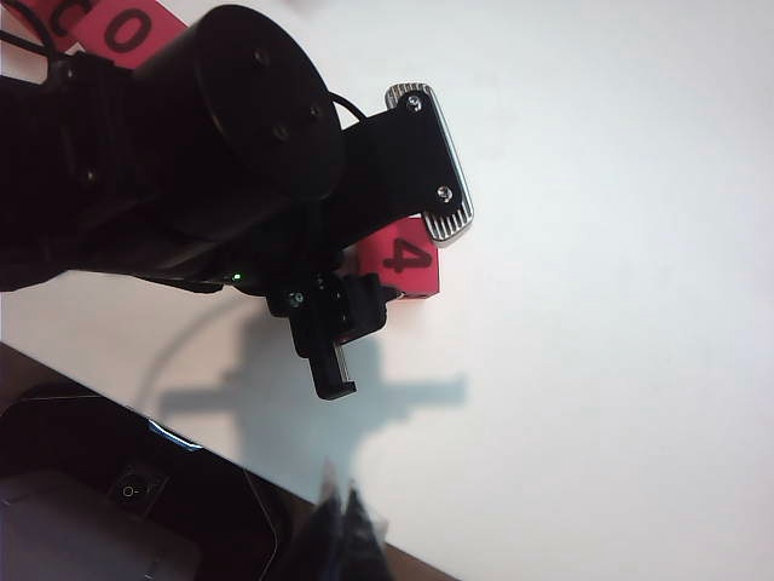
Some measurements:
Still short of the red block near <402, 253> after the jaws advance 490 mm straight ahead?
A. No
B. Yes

A. No

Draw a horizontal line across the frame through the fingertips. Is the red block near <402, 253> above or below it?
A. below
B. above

B. above

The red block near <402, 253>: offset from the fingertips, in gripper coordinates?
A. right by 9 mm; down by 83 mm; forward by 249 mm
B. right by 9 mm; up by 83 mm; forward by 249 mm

A. right by 9 mm; down by 83 mm; forward by 249 mm

